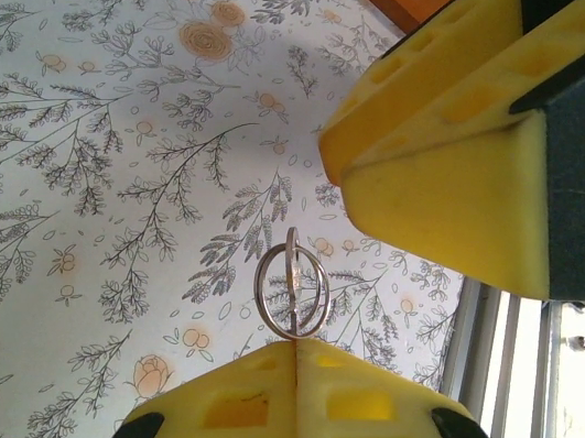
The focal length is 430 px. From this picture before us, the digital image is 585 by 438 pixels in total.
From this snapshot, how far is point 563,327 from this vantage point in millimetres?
333

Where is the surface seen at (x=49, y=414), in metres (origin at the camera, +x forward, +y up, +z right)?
(0.184, -0.084, -0.105)

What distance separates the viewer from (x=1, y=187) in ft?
0.706

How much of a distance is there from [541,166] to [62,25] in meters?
0.304

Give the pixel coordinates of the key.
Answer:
[293, 296]

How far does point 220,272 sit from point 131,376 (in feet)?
0.228

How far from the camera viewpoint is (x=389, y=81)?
0.106m

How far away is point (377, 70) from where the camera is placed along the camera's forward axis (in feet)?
0.386

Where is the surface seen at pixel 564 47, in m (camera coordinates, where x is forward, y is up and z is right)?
(0.068, 0.027, 0.044)

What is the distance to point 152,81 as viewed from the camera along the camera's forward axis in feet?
0.921

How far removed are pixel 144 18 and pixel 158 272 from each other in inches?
7.52

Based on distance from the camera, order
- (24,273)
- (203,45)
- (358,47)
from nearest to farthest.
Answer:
(24,273) → (203,45) → (358,47)

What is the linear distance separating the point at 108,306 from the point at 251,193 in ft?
0.354

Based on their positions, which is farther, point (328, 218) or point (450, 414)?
point (328, 218)

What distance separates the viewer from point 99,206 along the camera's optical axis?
231 millimetres

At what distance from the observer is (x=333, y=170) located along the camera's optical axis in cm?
11.6

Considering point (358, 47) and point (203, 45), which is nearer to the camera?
point (203, 45)

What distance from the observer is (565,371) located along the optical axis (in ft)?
1.033
